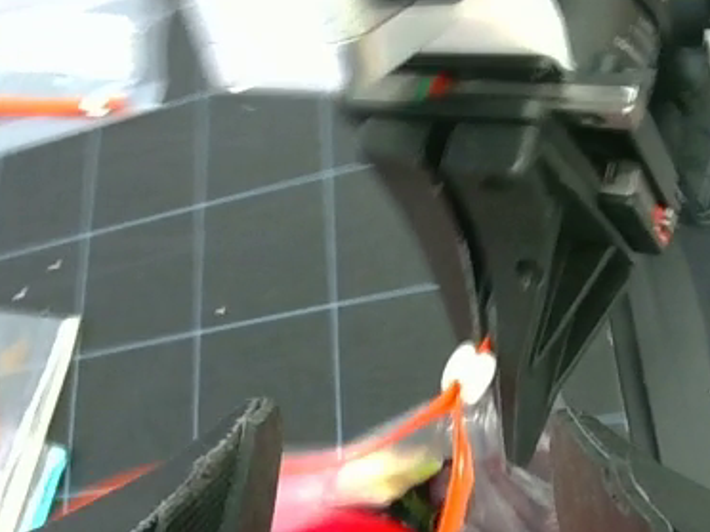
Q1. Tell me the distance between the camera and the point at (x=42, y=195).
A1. ~67.4 cm.

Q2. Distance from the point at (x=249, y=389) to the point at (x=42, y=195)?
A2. ~28.6 cm.

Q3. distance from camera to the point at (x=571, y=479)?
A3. ~11.7 cm.

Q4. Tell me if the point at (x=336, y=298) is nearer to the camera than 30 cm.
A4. No.

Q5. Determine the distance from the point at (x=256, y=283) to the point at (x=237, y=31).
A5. ~40.7 cm.

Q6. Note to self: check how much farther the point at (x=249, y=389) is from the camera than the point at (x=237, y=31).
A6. ~37.0 cm.

